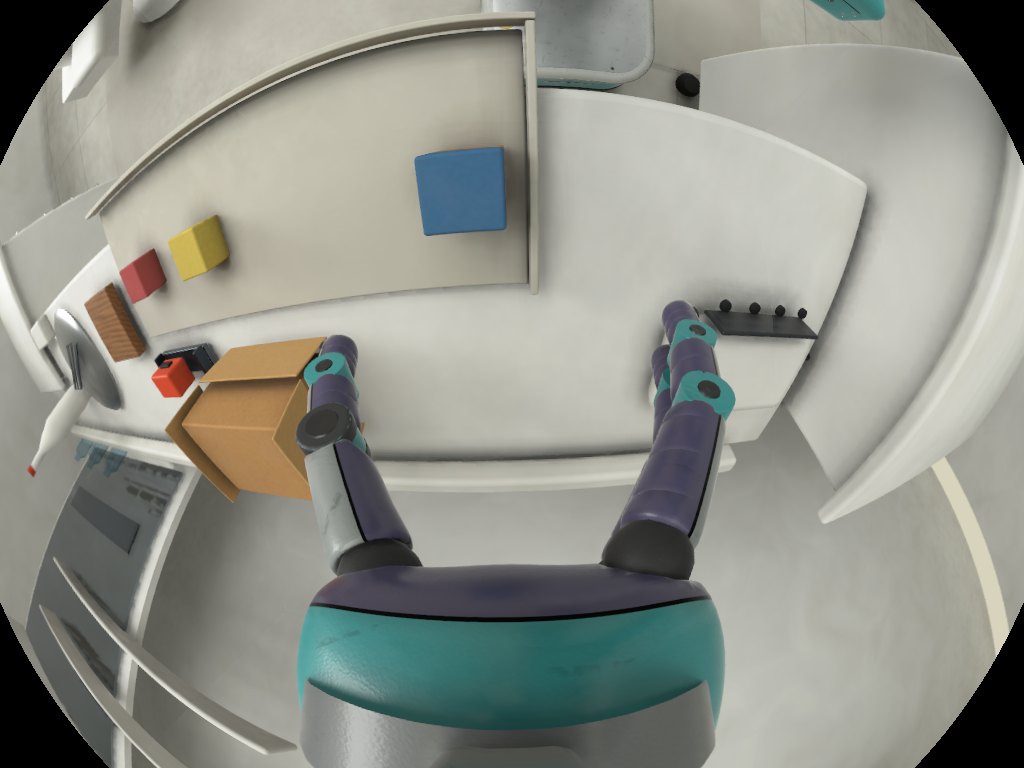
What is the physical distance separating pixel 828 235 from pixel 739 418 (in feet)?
1.210

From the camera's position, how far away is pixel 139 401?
49.0 cm

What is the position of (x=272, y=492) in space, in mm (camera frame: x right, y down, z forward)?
(-315, 143, 347)

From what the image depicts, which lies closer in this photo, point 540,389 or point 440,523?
point 540,389

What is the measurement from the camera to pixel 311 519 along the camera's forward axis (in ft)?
4.205

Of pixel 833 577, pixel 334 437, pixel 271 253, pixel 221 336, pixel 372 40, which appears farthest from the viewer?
pixel 833 577

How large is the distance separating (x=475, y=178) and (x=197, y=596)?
6.628ft

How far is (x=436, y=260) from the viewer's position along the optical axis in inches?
13.07

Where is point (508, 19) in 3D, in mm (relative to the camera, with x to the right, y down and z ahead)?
(-3, -292, 154)

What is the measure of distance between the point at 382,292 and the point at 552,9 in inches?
32.58

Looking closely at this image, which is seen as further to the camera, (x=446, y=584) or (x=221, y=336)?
(x=221, y=336)

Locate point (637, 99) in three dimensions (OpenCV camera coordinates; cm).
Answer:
(12.1, -27.4, 22.5)

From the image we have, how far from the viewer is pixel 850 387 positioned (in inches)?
13.67

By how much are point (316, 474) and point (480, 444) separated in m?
0.498

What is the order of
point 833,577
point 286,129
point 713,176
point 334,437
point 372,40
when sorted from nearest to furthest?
1. point 334,437
2. point 372,40
3. point 286,129
4. point 713,176
5. point 833,577

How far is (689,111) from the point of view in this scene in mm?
224

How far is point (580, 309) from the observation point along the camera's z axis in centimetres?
38.7

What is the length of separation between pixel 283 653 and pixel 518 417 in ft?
4.586

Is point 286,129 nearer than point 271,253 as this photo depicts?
Yes

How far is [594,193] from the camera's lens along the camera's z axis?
294 millimetres

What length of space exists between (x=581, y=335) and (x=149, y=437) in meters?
1.261

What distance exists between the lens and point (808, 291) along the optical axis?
13.75 inches

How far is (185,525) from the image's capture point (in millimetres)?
1133
